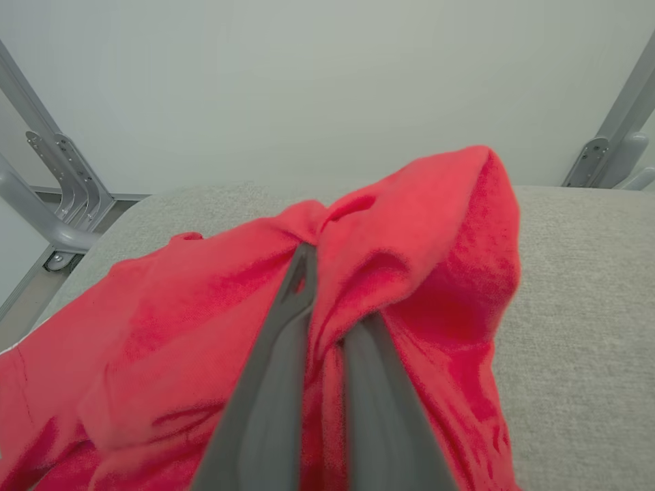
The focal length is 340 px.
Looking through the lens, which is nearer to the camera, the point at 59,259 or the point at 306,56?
the point at 306,56

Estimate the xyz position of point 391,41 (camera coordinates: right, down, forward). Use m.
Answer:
(0.088, -0.281, 0.449)

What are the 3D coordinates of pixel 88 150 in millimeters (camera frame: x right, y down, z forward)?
(-482, -192, 635)

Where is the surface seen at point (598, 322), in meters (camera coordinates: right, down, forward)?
(0.155, 0.044, 0.194)

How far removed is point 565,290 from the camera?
21.0 centimetres

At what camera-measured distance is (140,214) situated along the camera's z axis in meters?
0.314

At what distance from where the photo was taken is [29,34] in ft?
1.544

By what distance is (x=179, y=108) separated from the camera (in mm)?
552

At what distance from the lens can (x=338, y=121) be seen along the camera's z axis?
0.548m

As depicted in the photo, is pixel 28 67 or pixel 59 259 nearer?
pixel 28 67

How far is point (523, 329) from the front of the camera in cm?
19.3

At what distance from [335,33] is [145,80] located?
0.317m

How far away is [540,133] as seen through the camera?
532 millimetres

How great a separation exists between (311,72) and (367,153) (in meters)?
0.167

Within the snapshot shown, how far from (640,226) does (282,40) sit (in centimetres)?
45.6

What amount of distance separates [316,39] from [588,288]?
43.7 centimetres

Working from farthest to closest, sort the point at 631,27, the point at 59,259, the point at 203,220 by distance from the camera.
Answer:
the point at 59,259 > the point at 631,27 > the point at 203,220

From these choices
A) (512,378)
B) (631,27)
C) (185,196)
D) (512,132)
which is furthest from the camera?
(512,132)

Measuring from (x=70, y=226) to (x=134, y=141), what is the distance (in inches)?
9.84

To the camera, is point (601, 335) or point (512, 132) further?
point (512, 132)

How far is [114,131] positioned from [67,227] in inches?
9.56

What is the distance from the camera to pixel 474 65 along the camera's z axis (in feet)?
1.522

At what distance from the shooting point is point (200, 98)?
535 mm
